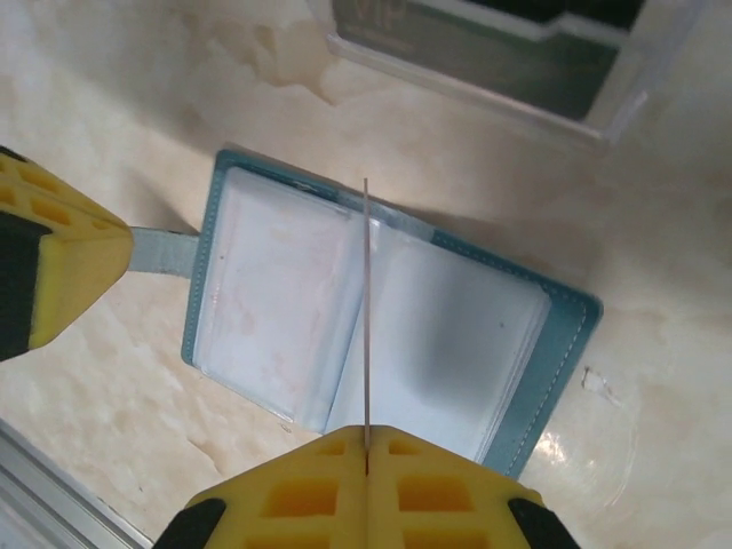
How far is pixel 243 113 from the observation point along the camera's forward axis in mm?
184

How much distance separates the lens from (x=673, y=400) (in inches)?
5.70

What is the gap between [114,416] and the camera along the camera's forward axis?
253mm

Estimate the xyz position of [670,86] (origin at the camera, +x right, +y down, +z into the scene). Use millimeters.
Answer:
(88, -56, 129)

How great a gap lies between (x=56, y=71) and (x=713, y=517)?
0.33 meters

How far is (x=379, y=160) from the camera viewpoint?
0.545 feet

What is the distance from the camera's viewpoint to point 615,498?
0.16 m

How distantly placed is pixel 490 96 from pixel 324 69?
2.46 inches

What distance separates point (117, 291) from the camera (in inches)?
9.14

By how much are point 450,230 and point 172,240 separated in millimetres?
124

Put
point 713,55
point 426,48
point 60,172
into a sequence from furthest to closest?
point 60,172 → point 426,48 → point 713,55

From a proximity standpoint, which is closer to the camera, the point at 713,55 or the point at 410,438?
the point at 410,438

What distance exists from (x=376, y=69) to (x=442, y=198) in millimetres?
52

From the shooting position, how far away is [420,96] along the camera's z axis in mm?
156

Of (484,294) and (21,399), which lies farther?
(21,399)

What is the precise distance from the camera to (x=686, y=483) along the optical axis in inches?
5.83

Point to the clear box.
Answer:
(480, 96)

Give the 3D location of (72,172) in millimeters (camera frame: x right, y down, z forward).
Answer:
(-150, -55, 228)
